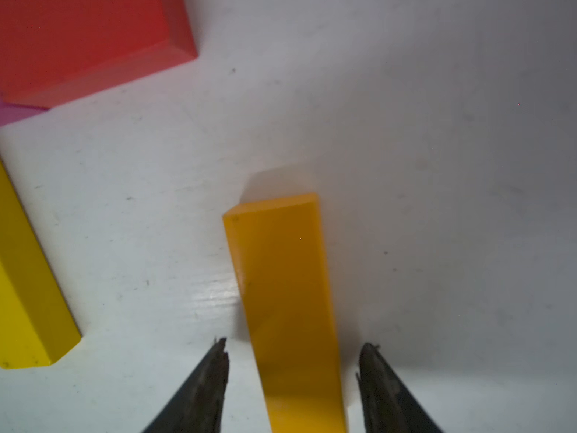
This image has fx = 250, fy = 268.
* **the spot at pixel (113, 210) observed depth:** 9.5 centimeters
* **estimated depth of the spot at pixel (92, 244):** 10.1 centimeters
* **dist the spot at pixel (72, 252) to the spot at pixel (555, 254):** 18.0 centimeters
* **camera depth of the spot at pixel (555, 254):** 8.2 centimeters
